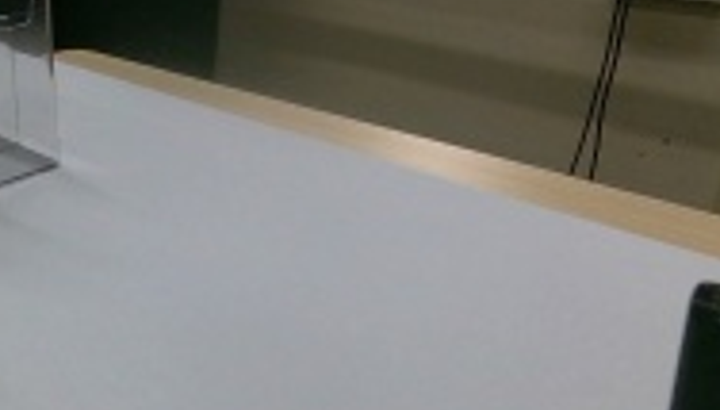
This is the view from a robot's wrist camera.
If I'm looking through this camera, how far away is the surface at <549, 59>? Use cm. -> 159.4 centimetres
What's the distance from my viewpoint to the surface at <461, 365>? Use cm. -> 32.6 centimetres
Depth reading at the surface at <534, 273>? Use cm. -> 40.0 centimetres
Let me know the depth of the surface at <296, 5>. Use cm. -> 181.4 centimetres
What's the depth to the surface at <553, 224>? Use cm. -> 45.0 centimetres
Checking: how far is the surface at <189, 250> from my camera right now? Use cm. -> 39.0 centimetres
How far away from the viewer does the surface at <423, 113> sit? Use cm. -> 174.8 centimetres
